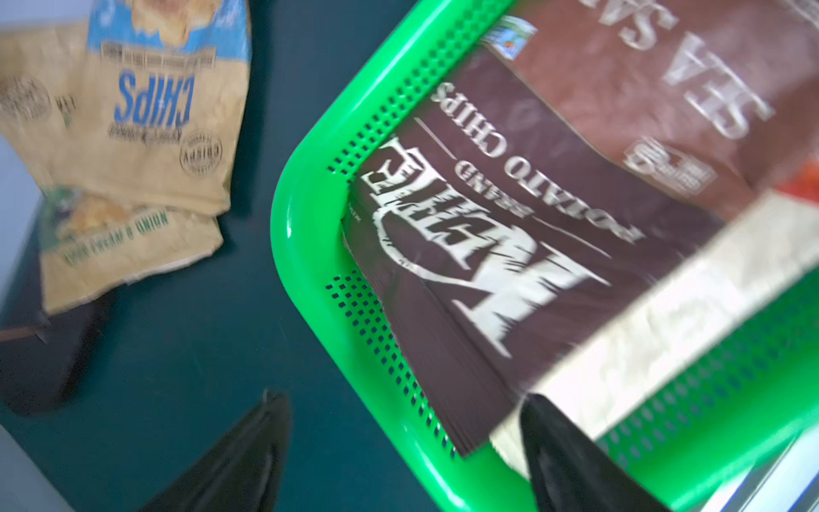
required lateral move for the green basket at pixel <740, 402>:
right
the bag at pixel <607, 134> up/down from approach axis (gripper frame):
7.1 centimetres up
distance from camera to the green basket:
13.5 centimetres
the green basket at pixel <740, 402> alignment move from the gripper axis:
15.8 centimetres right, 3.3 centimetres down
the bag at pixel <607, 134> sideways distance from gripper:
10.4 centimetres right
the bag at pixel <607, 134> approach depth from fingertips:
9.4 centimetres
